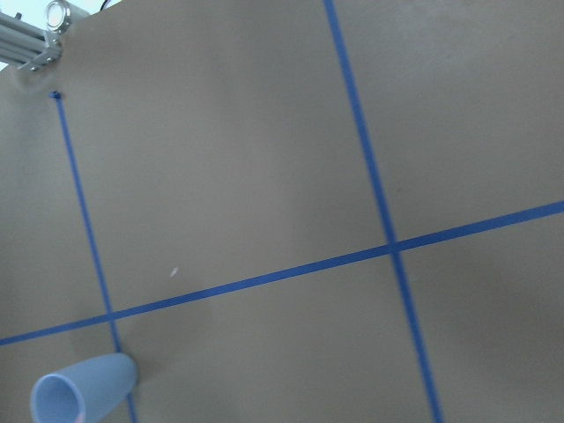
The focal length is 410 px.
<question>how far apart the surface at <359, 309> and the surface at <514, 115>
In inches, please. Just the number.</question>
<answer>9.7</answer>
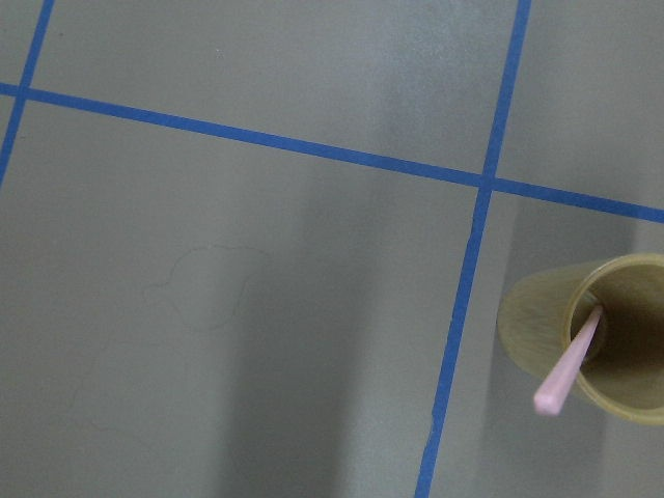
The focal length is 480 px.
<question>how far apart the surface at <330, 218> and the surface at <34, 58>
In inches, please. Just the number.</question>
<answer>11.7</answer>
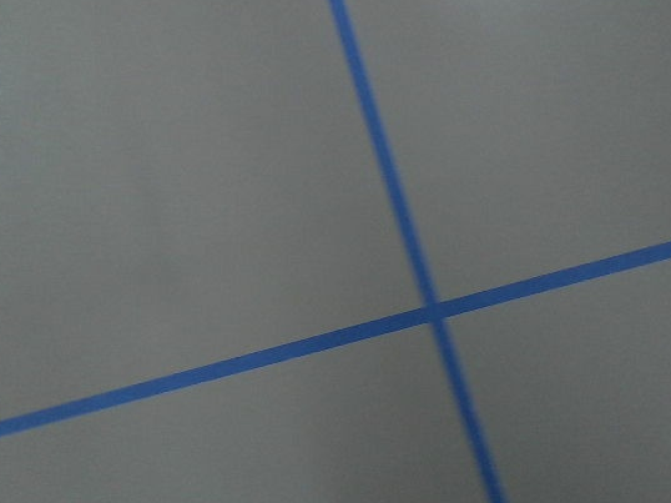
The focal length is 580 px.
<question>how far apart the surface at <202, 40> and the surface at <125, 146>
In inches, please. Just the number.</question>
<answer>3.4</answer>
